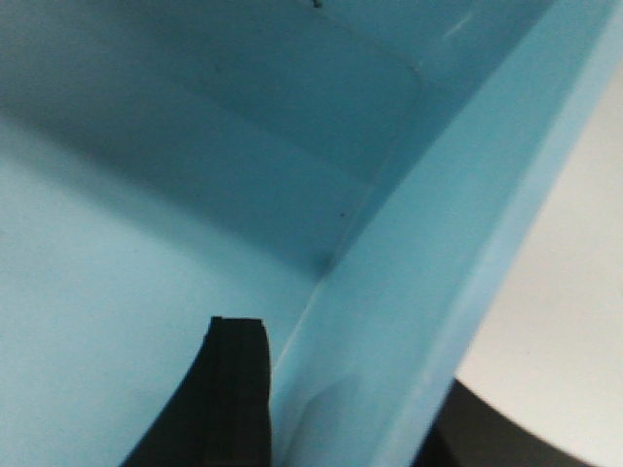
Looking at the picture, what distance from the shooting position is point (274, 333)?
174mm

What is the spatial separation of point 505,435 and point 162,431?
5.0 cm

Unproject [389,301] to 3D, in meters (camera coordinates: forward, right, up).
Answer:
(0.097, 0.016, -0.017)

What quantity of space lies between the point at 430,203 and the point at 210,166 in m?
0.099

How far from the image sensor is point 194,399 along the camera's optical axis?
0.080 m

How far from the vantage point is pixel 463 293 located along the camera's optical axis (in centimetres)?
6.5

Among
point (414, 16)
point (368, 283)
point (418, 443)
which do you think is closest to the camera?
point (418, 443)

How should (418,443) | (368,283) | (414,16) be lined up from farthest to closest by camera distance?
(414,16) → (368,283) → (418,443)

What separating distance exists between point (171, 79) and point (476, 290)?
0.503ft

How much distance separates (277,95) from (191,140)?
3.7 cm

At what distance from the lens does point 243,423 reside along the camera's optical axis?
7.2 cm

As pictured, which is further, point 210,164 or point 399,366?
point 210,164

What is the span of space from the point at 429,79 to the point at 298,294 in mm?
91

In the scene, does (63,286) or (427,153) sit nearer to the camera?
(427,153)

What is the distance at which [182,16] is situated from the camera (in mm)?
183

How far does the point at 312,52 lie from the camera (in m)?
0.184

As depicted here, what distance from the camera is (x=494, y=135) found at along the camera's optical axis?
3.51 inches

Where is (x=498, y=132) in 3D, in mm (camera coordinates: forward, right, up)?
(88, 35, 15)

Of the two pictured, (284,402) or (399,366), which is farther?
(284,402)

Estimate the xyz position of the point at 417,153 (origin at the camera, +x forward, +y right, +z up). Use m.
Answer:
(0.149, 0.034, 0.020)

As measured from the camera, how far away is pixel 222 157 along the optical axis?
0.597 ft

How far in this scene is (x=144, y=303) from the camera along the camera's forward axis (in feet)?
0.569

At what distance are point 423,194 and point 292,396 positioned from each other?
0.066 meters
